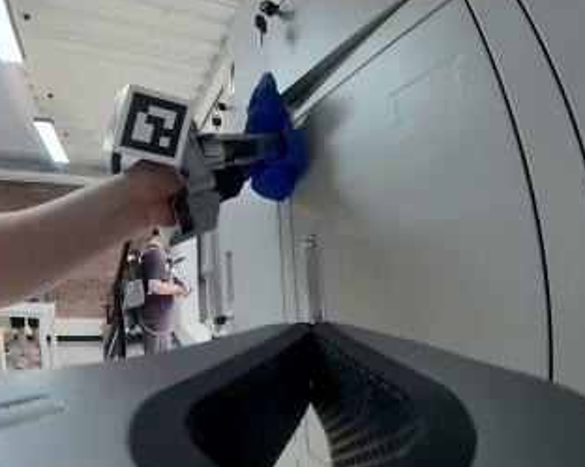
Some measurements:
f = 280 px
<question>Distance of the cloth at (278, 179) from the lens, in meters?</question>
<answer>0.336</answer>
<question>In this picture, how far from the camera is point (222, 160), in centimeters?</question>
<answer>28.9</answer>
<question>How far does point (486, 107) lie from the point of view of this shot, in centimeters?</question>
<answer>13.8</answer>
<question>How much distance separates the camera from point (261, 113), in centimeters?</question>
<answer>30.5</answer>
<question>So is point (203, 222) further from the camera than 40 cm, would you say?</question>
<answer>No</answer>
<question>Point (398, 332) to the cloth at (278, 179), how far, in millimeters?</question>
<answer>215</answer>
